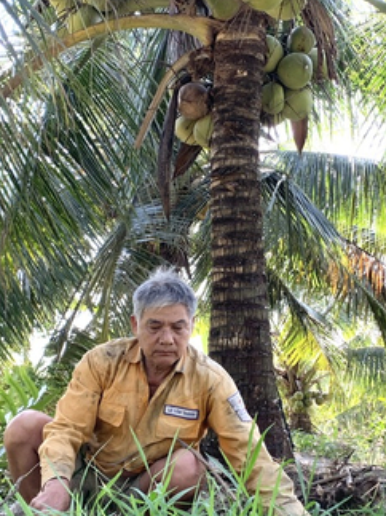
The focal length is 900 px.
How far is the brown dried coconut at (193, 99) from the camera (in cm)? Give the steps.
Edges: (193, 81), (193, 120)
Real size: about 17.0 cm
Apparent size = 120 - 81 = 39 px
Depth = focal length * real size / apparent size = 900 * 17.0 / 39 = 392.3 cm
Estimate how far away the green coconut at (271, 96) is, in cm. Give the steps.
Edges: (273, 82), (273, 115)
Real size: about 15.4 cm
Apparent size = 115 - 82 = 33 px
Depth = focal length * real size / apparent size = 900 * 15.4 / 33 = 420.0 cm
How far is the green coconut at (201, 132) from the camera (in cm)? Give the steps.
Edges: (207, 115), (202, 148)
Real size: about 15.1 cm
Apparent size = sqrt((207 - 202)^2 + (148 - 115)^2) = 33 px
Depth = focal length * real size / apparent size = 900 * 15.1 / 33 = 411.8 cm
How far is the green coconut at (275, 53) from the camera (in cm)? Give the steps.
Edges: (272, 35), (270, 73)
Real size: about 16.8 cm
Apparent size = sqrt((272 - 270)^2 + (73 - 35)^2) = 38 px
Depth = focal length * real size / apparent size = 900 * 16.8 / 38 = 397.9 cm
